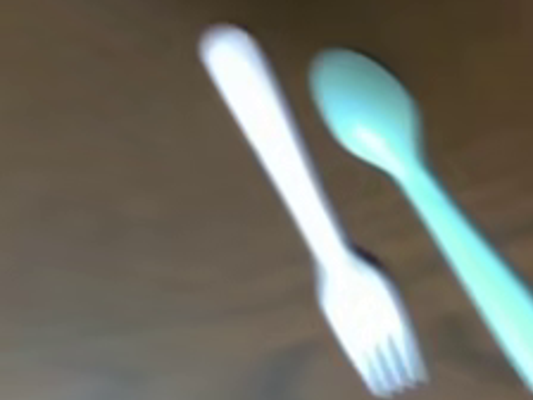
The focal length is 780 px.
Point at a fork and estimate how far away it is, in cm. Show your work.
Pixel: (365, 310)
Endpoints: (214, 26), (405, 388)
Span in pixels = √((405 - 214)² + (388 - 26)²) = 409 px
Actual span ≈ 16.3 cm
Depth = focal length × actual span / span in pixels = 780 × 16.3 / 409 = 31.1 cm
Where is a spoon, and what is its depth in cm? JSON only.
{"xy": [365, 101], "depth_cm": 31.0}
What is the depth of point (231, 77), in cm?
32.0
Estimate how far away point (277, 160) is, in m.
0.314
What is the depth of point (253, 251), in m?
0.311
